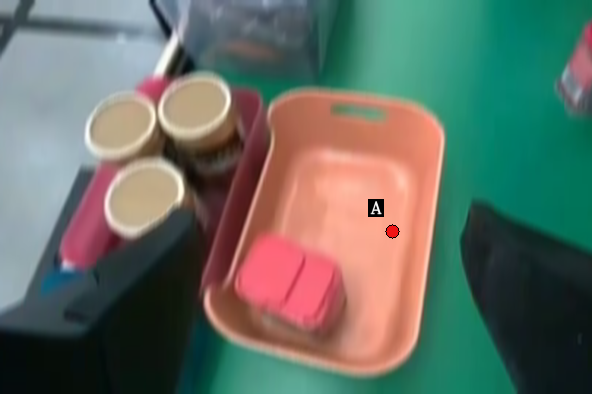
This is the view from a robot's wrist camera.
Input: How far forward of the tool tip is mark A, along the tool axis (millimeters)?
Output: 263mm.
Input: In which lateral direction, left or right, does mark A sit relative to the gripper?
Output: Right.
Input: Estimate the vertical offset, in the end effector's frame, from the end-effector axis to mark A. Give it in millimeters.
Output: Down: 152mm.
